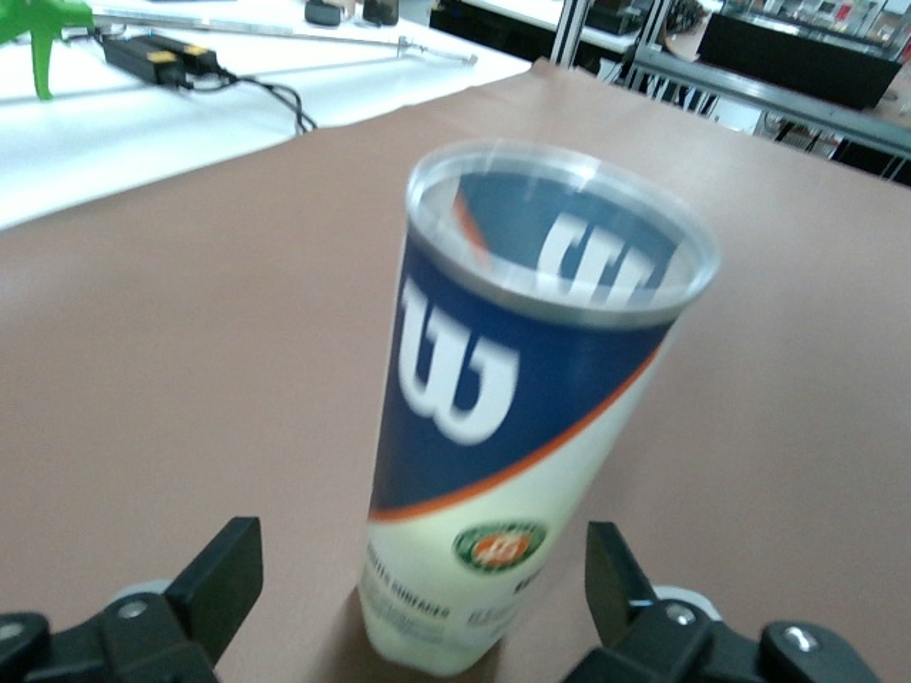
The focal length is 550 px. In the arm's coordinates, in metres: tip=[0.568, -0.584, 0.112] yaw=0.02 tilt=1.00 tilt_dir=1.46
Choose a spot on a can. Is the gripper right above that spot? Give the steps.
Can: at (518, 384)
Going straight down, the gripper lands at: (425, 556)
Offset right in the picture ≈ 0.011 m
Offset up in the picture ≈ 0.002 m
Picture right, in the arm's axes = (cos(yaw), sin(yaw)) = (cos(0.02), sin(0.02)) = (1.000, 0.020)
Picture up, in the arm's axes = (-sin(yaw), cos(yaw)) = (-0.020, 1.000)
Move = offset right × picture right + offset up × picture up = 0.011 × (1.000, 0.020) + 0.002 × (-0.020, 1.000) = (0.011, 0.002) m
Goal = tip + move = (0.568, -0.584) + (0.011, 0.002) = (0.579, -0.582) m
Distance to move = √(0.011² + 0.002²) = 0.011 m
Lined up (within 0.02 m)? 0.011 < 0.02, so yes
